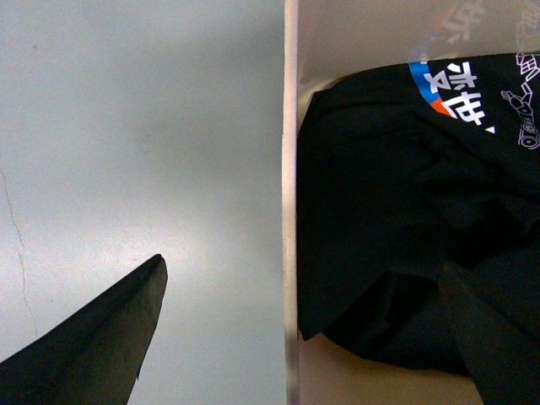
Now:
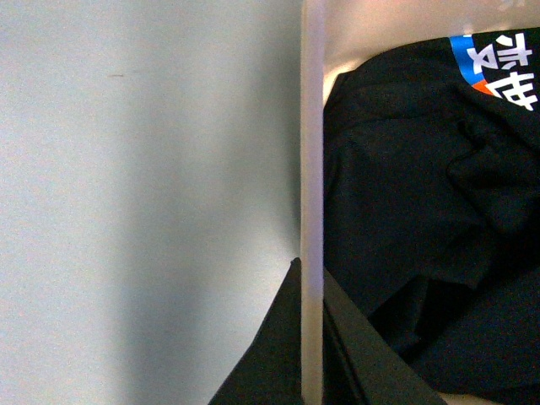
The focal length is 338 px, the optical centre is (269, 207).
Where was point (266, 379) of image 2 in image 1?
on the gripper
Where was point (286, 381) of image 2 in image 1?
on the gripper
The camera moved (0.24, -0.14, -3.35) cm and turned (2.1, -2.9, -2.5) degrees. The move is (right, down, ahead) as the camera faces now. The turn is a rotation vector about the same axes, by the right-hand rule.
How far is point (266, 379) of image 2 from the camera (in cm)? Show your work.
Same point in image 1: it moves with the camera, so can't triangulate
Depth by eye ≈ 6.0 cm
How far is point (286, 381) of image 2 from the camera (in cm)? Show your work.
Same point in image 1: it moves with the camera, so can't triangulate
Depth by eye ≈ 6.0 cm
